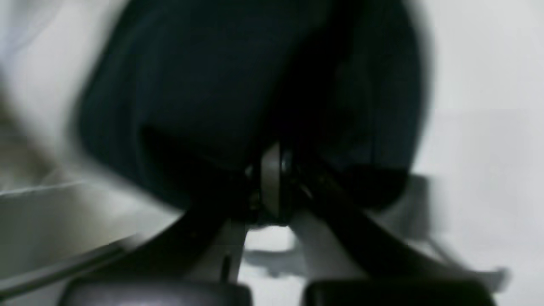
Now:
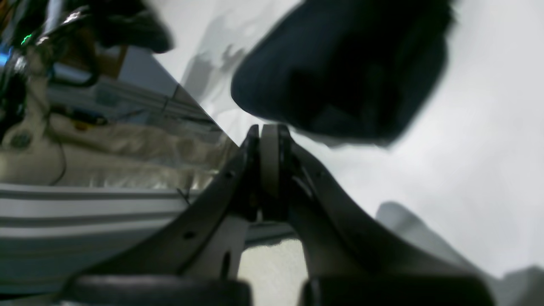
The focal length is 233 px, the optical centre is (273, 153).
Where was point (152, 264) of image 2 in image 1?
on the gripper
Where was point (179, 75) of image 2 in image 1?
out of view
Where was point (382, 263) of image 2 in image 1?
on the gripper
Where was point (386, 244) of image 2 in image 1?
on the gripper
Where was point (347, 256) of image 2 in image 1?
on the gripper
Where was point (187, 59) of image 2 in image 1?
out of view
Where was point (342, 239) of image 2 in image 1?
on the gripper
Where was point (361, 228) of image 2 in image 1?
on the gripper
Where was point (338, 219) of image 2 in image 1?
on the gripper
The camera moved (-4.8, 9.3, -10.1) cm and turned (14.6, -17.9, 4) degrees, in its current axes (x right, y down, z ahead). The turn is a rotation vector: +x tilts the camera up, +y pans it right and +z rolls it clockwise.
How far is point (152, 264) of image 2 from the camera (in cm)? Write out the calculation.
Match in image 1: it moves with the camera, so can't triangulate
Estimated depth: about 4.9 cm
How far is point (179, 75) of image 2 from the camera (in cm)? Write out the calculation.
Match in image 1: out of view, so can't triangulate
Estimated depth: about 55.6 cm
